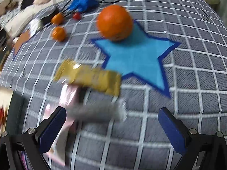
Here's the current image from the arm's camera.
depth of the grey packet at (x=96, y=111) Answer: 127 mm.
Find the true width of the yellow packet at (x=88, y=77). Answer: 28 mm.
What's the depth to the yellow packet at (x=88, y=77)? Answer: 144 mm.
